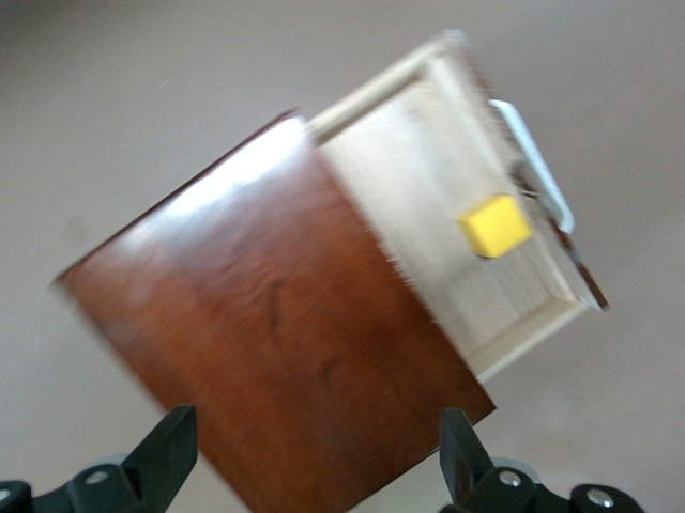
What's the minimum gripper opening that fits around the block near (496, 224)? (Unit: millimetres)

62mm.

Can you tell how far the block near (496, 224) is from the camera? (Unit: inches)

17.3in.

